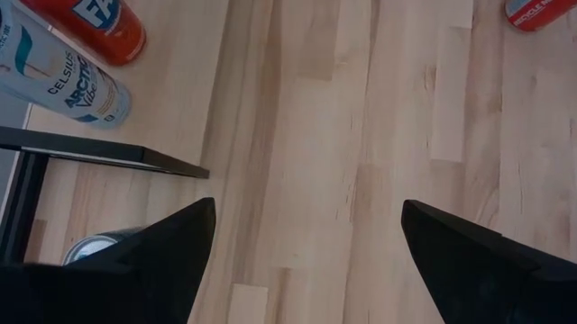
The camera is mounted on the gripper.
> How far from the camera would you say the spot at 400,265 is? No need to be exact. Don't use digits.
Thirty-six centimetres
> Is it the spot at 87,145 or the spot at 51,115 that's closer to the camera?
The spot at 87,145
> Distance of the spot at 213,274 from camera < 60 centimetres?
Yes
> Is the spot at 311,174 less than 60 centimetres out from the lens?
Yes
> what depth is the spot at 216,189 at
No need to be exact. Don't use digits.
Thirty-six centimetres
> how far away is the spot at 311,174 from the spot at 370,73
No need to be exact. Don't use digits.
Sixteen centimetres
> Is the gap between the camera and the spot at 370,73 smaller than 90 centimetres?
Yes
